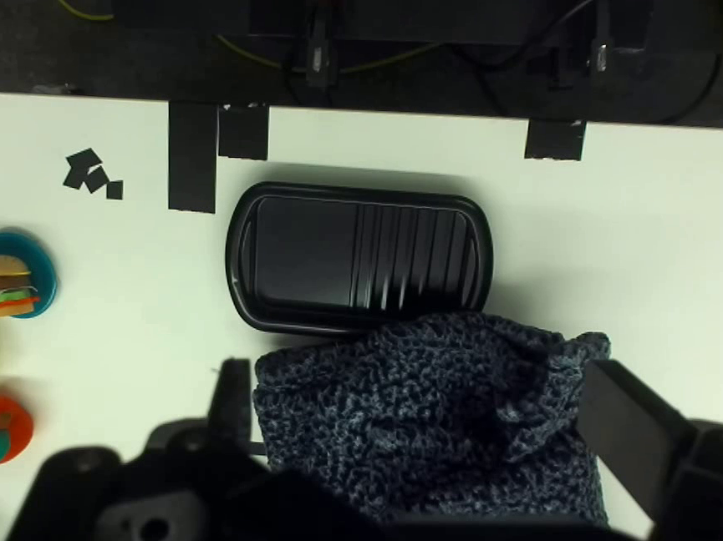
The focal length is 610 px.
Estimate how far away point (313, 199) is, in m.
0.604
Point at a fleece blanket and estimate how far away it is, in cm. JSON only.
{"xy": [434, 433], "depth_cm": 54.9}
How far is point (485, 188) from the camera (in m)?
0.586
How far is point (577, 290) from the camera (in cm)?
60.3
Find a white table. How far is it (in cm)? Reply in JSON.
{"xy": [701, 243], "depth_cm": 57.1}
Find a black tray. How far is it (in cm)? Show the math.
Position in the image: (300, 250)
Edge pixels: (225, 253), (492, 273)
Span in pixels = sqrt((492 - 225)^2 + (273 - 253)^2) = 268 px
Real span ≈ 26.3 cm
Depth = focal length * real span / span in pixels = 610 * 26.3 / 268 = 59.9 cm
